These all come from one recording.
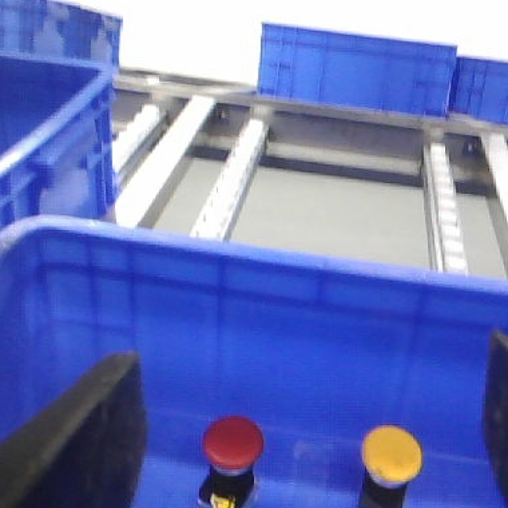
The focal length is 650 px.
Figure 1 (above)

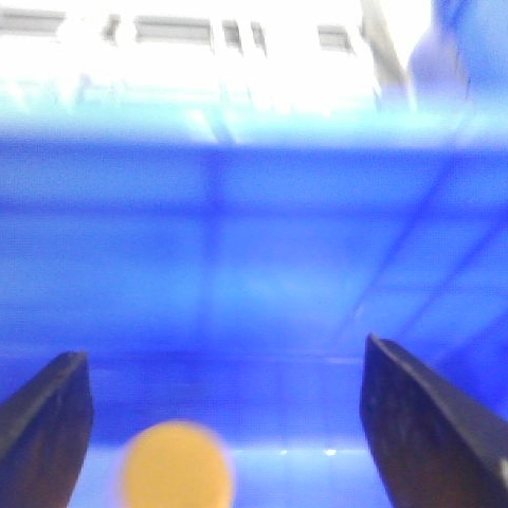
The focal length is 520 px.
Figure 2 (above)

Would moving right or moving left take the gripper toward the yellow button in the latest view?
Left
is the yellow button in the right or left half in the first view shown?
Right
